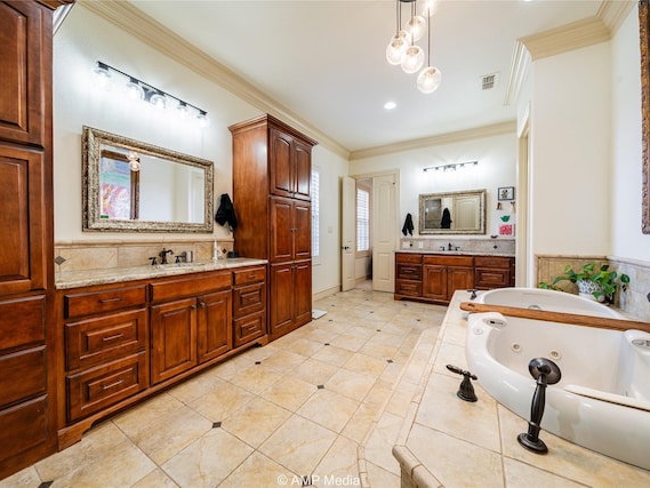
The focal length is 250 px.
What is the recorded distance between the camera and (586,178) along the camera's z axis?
7.23 ft

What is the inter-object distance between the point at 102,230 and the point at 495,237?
199 inches

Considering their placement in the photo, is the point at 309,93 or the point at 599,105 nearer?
the point at 599,105

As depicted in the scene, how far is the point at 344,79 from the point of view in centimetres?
289

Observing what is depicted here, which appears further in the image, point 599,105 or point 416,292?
point 416,292

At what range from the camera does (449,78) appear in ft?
9.48

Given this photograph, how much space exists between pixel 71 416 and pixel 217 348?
3.06ft

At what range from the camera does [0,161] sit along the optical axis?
114 cm

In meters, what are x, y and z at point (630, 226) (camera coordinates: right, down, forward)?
(2.19, -0.12, 1.85)

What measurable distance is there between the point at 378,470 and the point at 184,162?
9.09ft

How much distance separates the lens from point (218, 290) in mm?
2161

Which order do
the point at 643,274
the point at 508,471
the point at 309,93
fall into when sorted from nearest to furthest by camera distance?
1. the point at 508,471
2. the point at 643,274
3. the point at 309,93

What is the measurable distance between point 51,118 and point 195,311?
1.45 meters

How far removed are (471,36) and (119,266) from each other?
11.9ft

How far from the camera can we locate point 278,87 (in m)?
3.03

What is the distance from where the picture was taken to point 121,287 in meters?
1.54

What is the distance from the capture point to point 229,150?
2.84 m

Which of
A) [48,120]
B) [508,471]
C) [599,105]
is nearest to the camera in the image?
[508,471]

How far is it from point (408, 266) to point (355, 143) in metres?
2.56

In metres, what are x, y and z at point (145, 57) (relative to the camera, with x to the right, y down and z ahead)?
(-1.59, -1.64, 2.15)

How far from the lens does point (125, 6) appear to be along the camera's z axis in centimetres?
190

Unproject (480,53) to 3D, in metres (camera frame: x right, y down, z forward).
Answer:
(1.53, -1.88, 2.50)

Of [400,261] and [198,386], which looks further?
[400,261]
